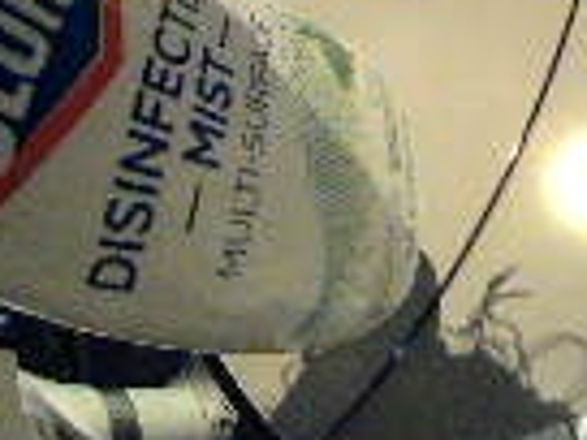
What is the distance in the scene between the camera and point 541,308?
0.238 meters

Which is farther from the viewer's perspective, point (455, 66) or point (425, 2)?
point (425, 2)

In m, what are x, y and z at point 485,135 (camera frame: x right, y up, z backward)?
(0.196, 0.075, -0.288)

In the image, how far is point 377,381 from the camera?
31.8 cm

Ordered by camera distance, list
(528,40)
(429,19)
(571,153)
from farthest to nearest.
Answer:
1. (429,19)
2. (528,40)
3. (571,153)

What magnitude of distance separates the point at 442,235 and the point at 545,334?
13.3cm

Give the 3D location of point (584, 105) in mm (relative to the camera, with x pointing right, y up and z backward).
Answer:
(284, 88, -225)

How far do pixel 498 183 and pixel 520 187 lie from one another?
0.021m

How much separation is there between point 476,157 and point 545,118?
8.3 centimetres

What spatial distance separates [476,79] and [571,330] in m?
0.274

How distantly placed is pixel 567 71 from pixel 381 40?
0.836 ft

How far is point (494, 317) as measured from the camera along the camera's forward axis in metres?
0.264

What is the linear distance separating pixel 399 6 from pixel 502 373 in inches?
18.79

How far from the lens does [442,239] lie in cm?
30.3

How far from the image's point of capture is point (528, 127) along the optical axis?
26.2 centimetres

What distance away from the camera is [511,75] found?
0.901ft

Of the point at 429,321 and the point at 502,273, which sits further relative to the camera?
the point at 429,321

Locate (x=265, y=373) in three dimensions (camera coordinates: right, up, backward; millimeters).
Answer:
(-37, -185, -399)

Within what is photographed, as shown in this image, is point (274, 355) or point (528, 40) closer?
point (528, 40)

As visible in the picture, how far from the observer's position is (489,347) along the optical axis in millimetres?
261

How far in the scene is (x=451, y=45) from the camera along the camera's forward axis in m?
0.326

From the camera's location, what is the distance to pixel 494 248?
0.273 metres

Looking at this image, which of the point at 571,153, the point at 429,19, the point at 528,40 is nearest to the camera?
the point at 571,153
